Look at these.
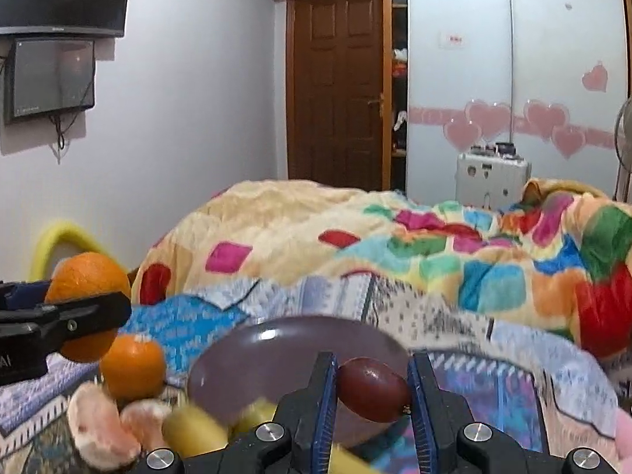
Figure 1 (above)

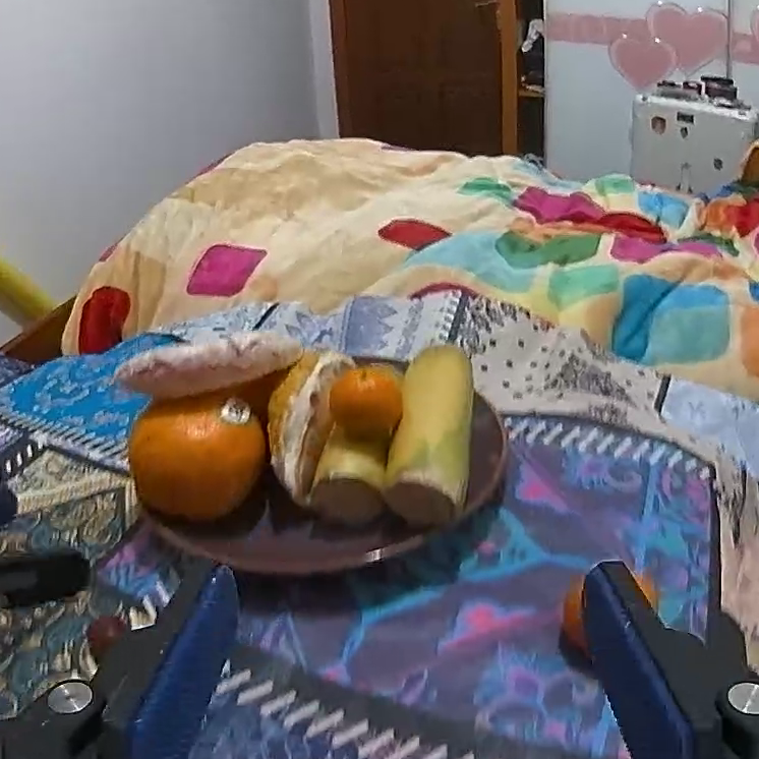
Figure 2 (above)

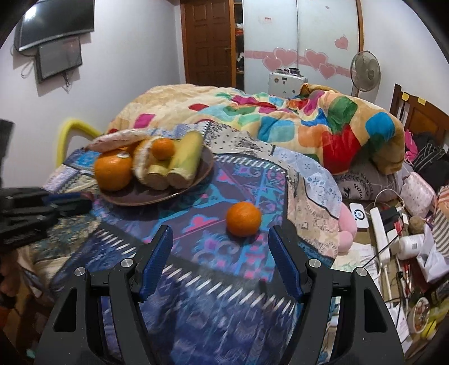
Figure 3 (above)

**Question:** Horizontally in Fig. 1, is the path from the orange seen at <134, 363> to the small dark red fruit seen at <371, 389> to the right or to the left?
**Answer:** right

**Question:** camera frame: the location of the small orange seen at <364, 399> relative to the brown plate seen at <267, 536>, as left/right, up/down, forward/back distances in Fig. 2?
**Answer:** 45 mm to the right, then 63 mm up, then 6 mm back

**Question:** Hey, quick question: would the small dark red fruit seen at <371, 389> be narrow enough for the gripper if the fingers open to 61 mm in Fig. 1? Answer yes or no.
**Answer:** yes

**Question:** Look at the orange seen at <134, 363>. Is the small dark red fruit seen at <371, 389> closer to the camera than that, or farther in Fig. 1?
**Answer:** closer

